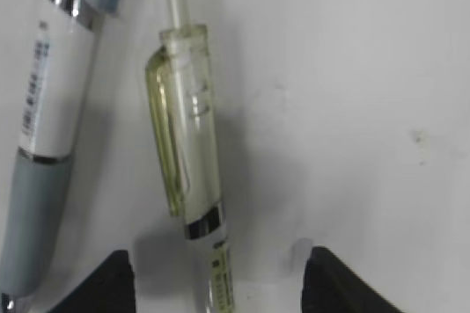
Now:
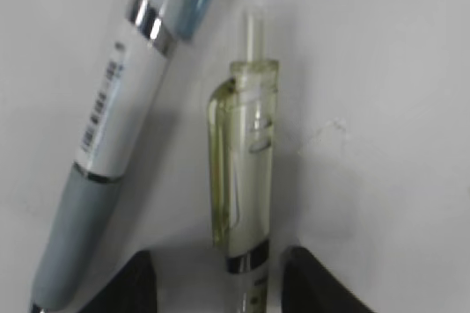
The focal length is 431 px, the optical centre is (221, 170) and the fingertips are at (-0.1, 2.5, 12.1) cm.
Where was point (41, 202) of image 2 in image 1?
out of view
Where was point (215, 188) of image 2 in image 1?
[163, 160]
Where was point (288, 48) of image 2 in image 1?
[215, 14]
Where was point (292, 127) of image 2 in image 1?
[230, 91]
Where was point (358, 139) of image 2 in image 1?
[296, 96]
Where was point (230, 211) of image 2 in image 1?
[181, 179]
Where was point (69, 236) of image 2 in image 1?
[25, 222]
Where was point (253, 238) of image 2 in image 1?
[205, 202]
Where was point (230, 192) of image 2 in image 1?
[178, 160]
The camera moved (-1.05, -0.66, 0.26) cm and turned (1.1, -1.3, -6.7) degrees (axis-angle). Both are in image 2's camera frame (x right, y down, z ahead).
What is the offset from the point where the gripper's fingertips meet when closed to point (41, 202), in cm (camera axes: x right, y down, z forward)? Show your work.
Same point in image 1: out of view, so can't triangulate
Estimated depth ≈ 11.2 cm
Right of the camera = (x − centre x) × depth ÷ focal length = (41 − 221) × 11.2 ÷ 431 = -4.7 cm
Down from the camera = (y − centre y) × depth ÷ focal length = (202 − 170) × 11.2 ÷ 431 = 0.8 cm
From the fingertips = (right, down, depth) − fingertips = (-4.7, 0.8, 11.2) − (-0.1, 2.5, 12.1) = (-4.6, -1.7, -0.9) cm
Between the fingers? no
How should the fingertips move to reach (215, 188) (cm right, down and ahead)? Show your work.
Same point in image 1: (163, 160)
Lens distortion: small
Without the rotation = (163, 160) rotated by (-1.1, 1.3, 6.7) degrees = (174, 162)
Shift in x = 174 − 215 = -41 px
Pixels from centre = 174 − 221 = -47 px
Depth = (focal length × move right − pixels from centre × move ahead) ÷ shift = (431 × (-1.05) − (-47) × 0.26) ÷ (-41) = (-452.55 − (-12.22)) ÷ (-41) = -440.33 ÷ (-41) = 10.7 cm
Right of the camera = (x − centre x) × depth ÷ focal length = (215 − 221) × 10.7 ÷ 431 = -0.1 cm
Down from the camera = (y − centre y) × depth ÷ focal length = (188 − 170) × 10.7 ÷ 431 = 0.4 cm
From the fingertips = (right, down, depth) − fingertips = (-0.1, 0.4, 10.7) − (-0.1, 2.5, 12.1) = (0.0, -2.1, -1.4) cm
Between the fingers? no
